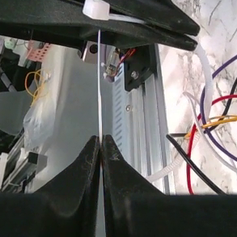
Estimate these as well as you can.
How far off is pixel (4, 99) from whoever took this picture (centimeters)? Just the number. 230.0
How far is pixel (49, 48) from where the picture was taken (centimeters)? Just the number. 98.4
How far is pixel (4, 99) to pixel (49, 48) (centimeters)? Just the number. 145.7
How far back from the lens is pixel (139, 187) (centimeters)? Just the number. 8.7
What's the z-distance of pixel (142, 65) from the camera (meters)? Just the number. 0.468
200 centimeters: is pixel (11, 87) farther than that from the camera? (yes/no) Yes
